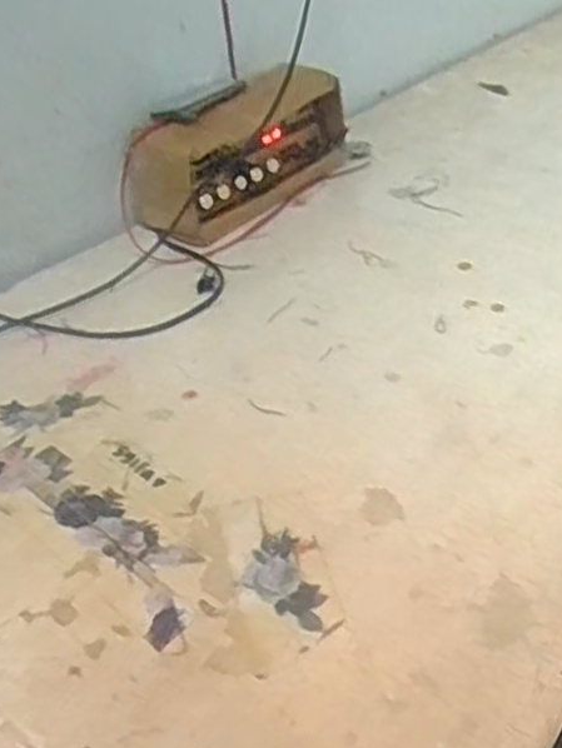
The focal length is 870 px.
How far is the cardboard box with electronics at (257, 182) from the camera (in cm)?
70.9
